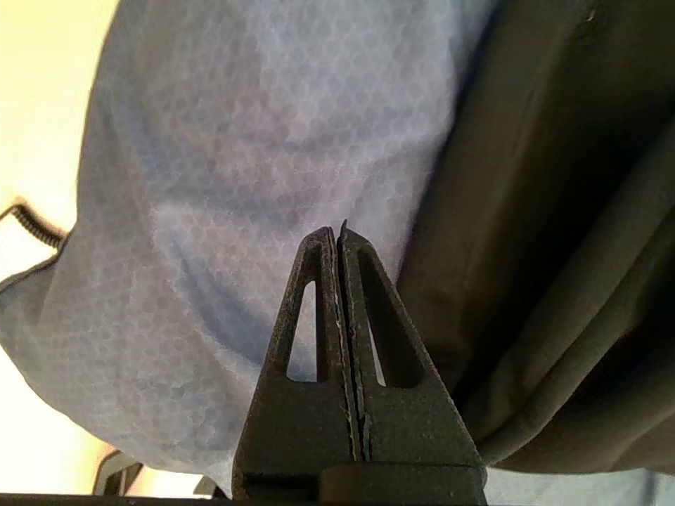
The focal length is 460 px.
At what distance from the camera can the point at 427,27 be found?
19.1 cm

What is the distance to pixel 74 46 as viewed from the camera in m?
0.697

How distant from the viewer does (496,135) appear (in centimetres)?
19.5

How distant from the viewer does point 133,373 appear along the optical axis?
0.223 meters

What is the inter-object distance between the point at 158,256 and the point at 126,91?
0.086 meters

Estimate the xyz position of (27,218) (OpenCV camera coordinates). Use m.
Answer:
(-0.539, -0.060, 0.747)

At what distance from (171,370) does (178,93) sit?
131 millimetres

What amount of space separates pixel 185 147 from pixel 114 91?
5.8 cm

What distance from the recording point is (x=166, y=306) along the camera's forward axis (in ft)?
0.690

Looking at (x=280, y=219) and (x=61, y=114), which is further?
(x=61, y=114)

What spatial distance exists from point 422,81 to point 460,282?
0.292 feet

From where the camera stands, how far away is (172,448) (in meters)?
0.231

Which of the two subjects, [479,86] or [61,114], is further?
[61,114]

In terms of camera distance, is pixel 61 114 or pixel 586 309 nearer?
pixel 586 309

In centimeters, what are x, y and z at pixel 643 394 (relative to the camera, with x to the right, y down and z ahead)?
(11.5, 5.4, 18.4)

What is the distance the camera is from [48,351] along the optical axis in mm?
244

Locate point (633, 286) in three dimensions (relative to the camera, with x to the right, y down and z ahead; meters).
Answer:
(0.112, 0.013, 0.185)

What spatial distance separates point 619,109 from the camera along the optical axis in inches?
8.04

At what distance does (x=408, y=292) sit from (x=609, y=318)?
0.078 m

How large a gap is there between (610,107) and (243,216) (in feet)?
0.532

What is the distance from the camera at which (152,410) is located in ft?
0.740
